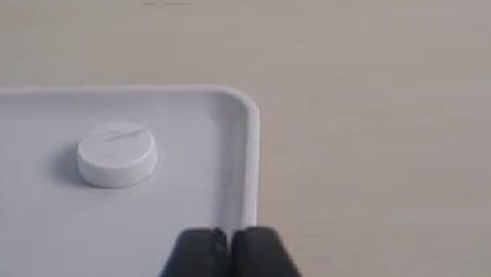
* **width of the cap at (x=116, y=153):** 1.6 in
